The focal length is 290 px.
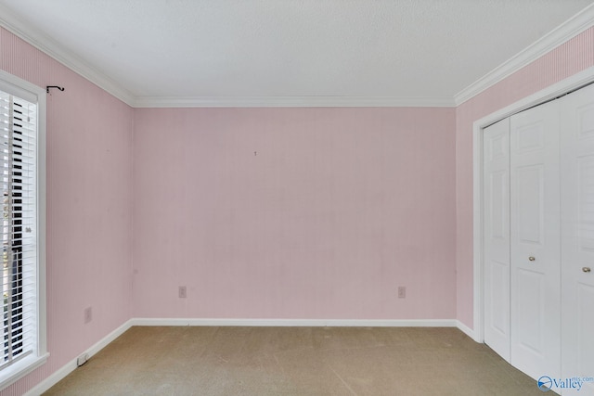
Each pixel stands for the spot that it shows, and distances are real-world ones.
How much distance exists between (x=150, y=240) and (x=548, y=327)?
3.61m

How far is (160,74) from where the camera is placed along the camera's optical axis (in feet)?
8.38

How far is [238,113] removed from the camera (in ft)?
10.4

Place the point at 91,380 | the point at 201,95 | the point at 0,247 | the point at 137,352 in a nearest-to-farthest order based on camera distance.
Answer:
the point at 0,247, the point at 91,380, the point at 137,352, the point at 201,95

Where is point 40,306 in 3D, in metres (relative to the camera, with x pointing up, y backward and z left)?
(-0.75, -1.97, 1.77)

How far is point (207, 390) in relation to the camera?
2.06m

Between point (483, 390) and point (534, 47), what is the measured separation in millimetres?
2495

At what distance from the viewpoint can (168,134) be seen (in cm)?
317

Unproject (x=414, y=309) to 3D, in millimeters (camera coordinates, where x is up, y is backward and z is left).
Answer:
(-1202, -3090, -1267)

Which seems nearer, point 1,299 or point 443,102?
point 1,299

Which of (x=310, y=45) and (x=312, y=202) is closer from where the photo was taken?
(x=310, y=45)

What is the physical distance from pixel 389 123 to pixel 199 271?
264cm

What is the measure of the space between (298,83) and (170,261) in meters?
2.31

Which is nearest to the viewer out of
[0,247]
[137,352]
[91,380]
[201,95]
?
[0,247]

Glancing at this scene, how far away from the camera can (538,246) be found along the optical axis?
212 centimetres

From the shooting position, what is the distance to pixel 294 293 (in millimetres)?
3113

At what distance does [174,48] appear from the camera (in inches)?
83.5

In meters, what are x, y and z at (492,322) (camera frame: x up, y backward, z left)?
(-1.13, -2.61, -1.78)

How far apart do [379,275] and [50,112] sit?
10.6 ft

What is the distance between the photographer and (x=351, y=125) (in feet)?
10.3

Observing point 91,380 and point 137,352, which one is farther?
point 137,352

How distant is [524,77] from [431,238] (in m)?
1.66

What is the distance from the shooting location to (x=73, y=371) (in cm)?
227
